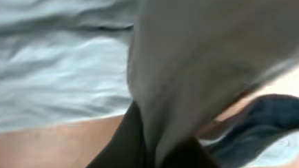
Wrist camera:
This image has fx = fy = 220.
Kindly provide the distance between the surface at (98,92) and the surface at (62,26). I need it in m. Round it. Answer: About 0.08 m, straight-line.
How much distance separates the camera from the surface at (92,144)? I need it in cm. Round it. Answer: Roughly 32 cm.
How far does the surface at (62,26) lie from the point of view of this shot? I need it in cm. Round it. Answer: Depth: 23 cm.
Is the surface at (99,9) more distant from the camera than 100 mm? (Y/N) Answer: Y
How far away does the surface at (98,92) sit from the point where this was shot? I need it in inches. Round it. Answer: Close to 10 in.
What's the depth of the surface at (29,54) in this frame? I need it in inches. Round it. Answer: Estimated at 10 in.
